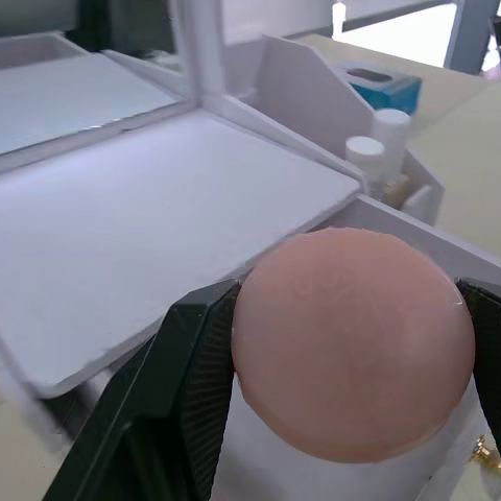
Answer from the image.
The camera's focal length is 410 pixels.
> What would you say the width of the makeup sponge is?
The breadth of the makeup sponge is about 5.2 cm.
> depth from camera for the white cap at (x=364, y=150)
The camera sees the white cap at (x=364, y=150) at a depth of 24.7 cm.
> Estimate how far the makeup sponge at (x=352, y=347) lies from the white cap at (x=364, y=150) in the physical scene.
The white cap at (x=364, y=150) and the makeup sponge at (x=352, y=347) are 18.4 cm apart.
